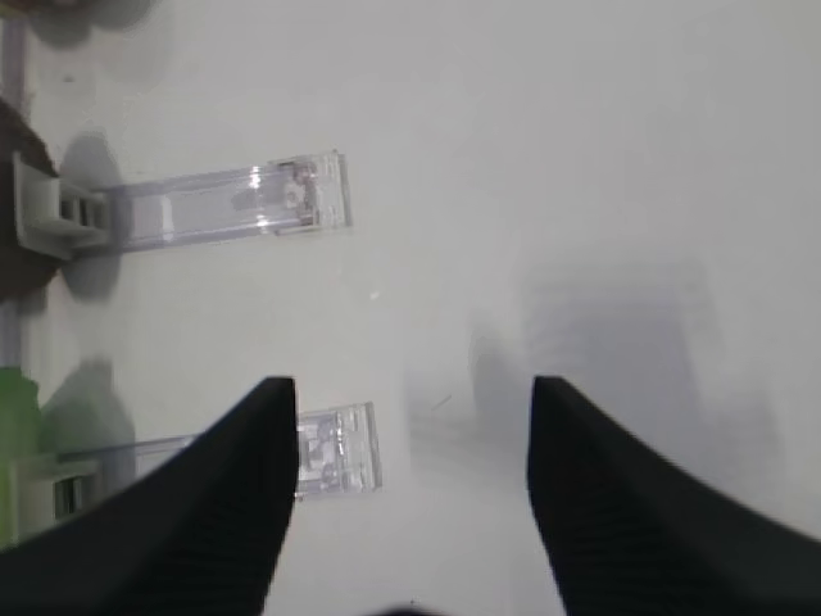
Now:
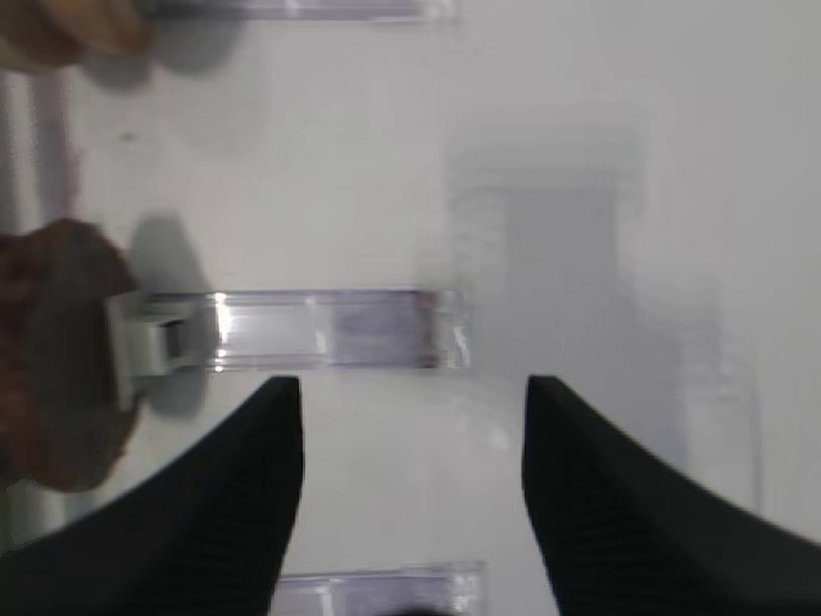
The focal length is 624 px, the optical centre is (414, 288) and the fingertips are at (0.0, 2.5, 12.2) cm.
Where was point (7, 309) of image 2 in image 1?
out of view
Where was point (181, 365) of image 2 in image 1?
[93, 241]
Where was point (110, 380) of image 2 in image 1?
[12, 219]
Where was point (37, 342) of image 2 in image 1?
out of view
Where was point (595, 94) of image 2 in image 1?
out of view
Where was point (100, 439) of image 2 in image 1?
[12, 266]
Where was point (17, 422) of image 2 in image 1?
out of view
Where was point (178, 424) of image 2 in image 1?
[94, 303]
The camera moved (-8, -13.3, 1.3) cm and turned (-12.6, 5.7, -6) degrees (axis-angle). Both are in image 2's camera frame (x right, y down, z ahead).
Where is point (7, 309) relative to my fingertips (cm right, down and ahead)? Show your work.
Same point in image 1: out of view, so can't triangulate
Depth ~ 17.3 cm
Right of the camera = (x - centre x) * depth / focal length = (7 - 414) * 17.3 / 624 = -11.3 cm
Down from the camera = (y - centre y) * depth / focal length = (309 - 288) * 17.3 / 624 = 0.6 cm
From the fingertips = (right, down, depth) - fingertips = (-11.3, 0.6, 17.3) - (0.0, 2.5, 12.2) = (-11.3, -1.9, 5.1) cm
Is that point where the fingertips would close? no
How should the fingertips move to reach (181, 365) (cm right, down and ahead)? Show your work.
Same point in image 1: (93, 241)
Lens distortion: small
Corrected for the turn = (93, 241) rotated by (12.6, -5.7, 6) degrees = (6, 50)
Disparity in y = 50 - 365 = -315 px
Pixels from centre = 50 - 288 = -238 px
Depth = (focal length * move down - pixels from centre * move ahead) / disparity = (624 * (-13.3) - (-238) * 1.3) / (-315) = (-8299.2 - (-309.4)) / (-315) = -7989.8 / (-315) = 25.4 cm
Right of the camera = (x - centre x) * depth / focal length = (181 - 414) * 25.4 / 624 = -9.5 cm
Down from the camera = (y - centre y) * depth / focal length = (365 - 288) * 25.4 / 624 = 3.1 cm
From the fingertips = (right, down, depth) - fingertips = (-9.5, 3.1, 25.4) - (0.0, 2.5, 12.2) = (-9.5, 0.6, 13.2) cm
Is that point where the fingertips would close? no
